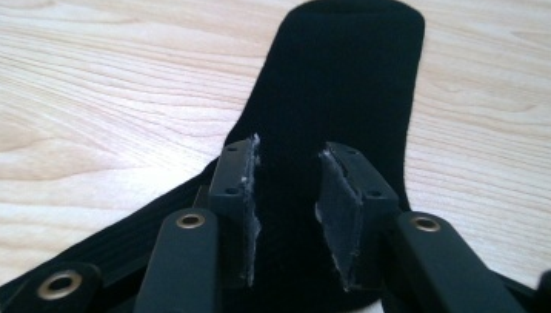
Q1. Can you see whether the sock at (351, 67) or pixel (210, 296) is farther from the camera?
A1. The sock at (351, 67).

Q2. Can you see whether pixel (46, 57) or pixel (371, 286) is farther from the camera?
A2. Pixel (46, 57).

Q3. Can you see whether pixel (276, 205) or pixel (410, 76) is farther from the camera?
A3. Pixel (410, 76).

